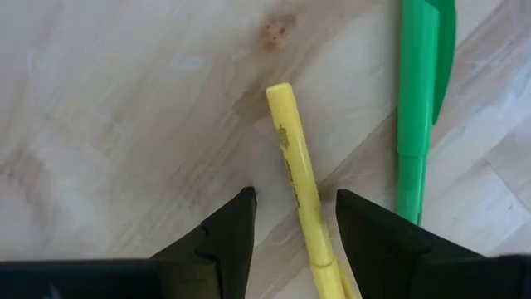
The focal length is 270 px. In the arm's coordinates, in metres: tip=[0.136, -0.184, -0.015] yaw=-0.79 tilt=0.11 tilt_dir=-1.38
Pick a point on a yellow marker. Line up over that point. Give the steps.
Yellow marker: at (297, 178)
Spot straight below the gripper: (292, 199)
Error right in the image ≈ -0.001 m
Error up in the image ≈ 0.016 m
Image right, in the arm's axes = (cos(yaw), sin(yaw)) = (cos(-0.79), sin(-0.79)) = (0.704, -0.710)
Image up, in the arm's axes = (-sin(yaw), cos(yaw)) = (0.710, 0.704)
Move = error right × image right + error up × image up = -0.001 × (0.704, -0.710) + 0.016 × (0.710, 0.704) = (0.011, 0.012) m
New position = tip + move = (0.136, -0.184) + (0.011, 0.012) = (0.147, -0.172) m
Distance to move = √(0.011² + 0.012²) = 0.016 m
Lined up already (within 0.02 m)? 0.016 < 0.02, so yes
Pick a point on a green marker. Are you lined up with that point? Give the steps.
Green marker: at (415, 108)
Spot straight below the gripper: (292, 199)
Error right in the image ≈ 0.040 m
Error up in the image ≈ 0.039 m
Image right, in the arm's axes = (cos(yaw), sin(yaw)) = (cos(-0.79), sin(-0.79)) = (0.704, -0.710)
Image up, in the arm's axes = (-sin(yaw), cos(yaw)) = (0.710, 0.704)
Move = error right × image right + error up × image up = 0.040 × (0.704, -0.710) + 0.039 × (0.710, 0.704) = (0.056, -0.001) m
New position = tip + move = (0.136, -0.184) + (0.056, -0.001) = (0.192, -0.185) m
Distance to move = √(0.056² + (-0.001)²) = 0.056 m
Lined up (within 0.02 m)? 0.056 ≥ 0.02, so no
